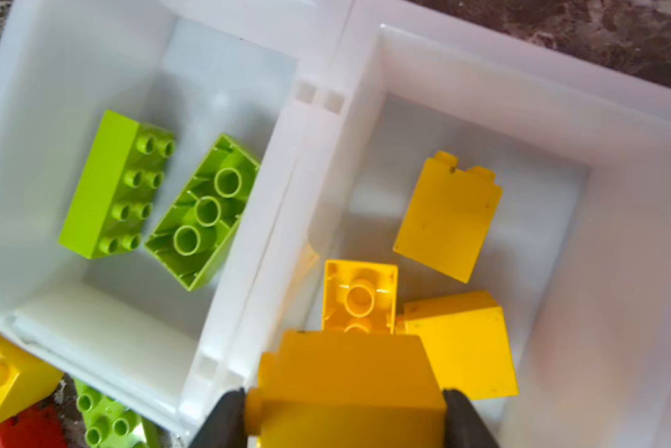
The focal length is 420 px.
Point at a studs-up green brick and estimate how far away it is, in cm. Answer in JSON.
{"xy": [121, 178], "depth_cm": 19.1}
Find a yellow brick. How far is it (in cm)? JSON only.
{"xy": [456, 198], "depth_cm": 16.6}
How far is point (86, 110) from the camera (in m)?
0.19
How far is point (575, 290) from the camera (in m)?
0.17
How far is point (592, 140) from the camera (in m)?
0.15
